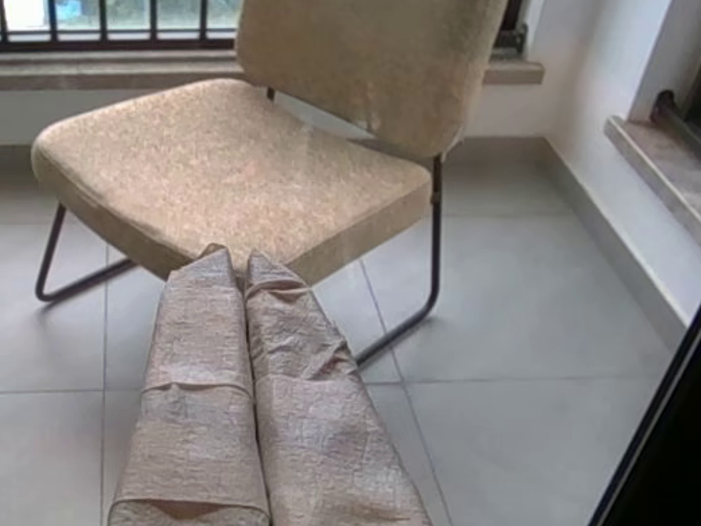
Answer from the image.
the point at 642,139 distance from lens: 203 cm.
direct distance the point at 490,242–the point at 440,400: 53 cm.
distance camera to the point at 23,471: 145 cm.
